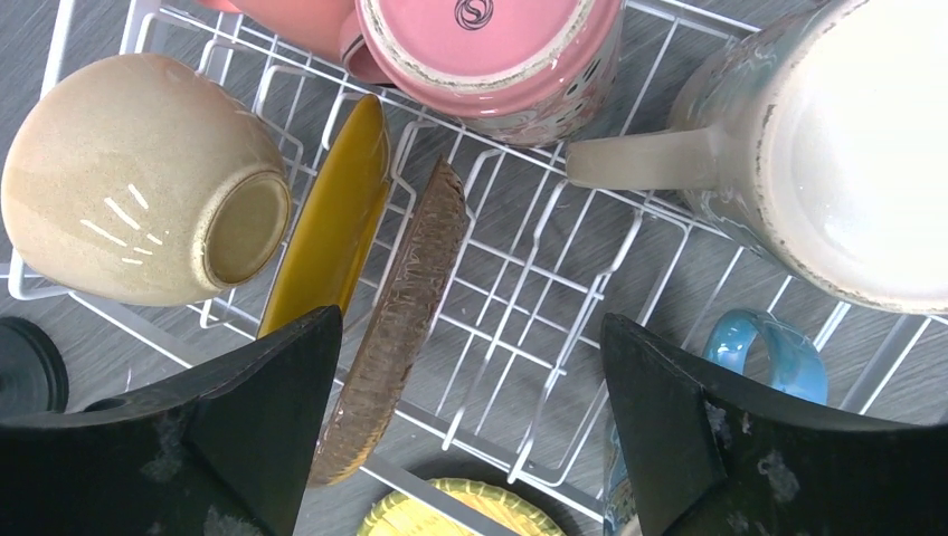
<question>To slide the beige bowl at (x=147, y=195) to the nearest side edge of the photo, which way should it move, right or left?</question>
<answer>left</answer>
<question>When adding a border on one side to centre the yellow plate at (x=330, y=242), which side gets the border, right or left?</question>
<answer>left</answer>
<question>From the camera's view, which way should the gripper move to get away from the cream mug at (x=798, y=150): left or right?</question>
<answer>left</answer>
<question>If you removed whichever of the pink mug at (x=508, y=64) or the cream mug at (x=798, y=150) is further left in the image, which would remain?</question>
<answer>the cream mug</answer>
<question>Is it true that the part of the yellow plate at (x=330, y=242) is anywhere but the right half of the image?</question>
<answer>yes</answer>
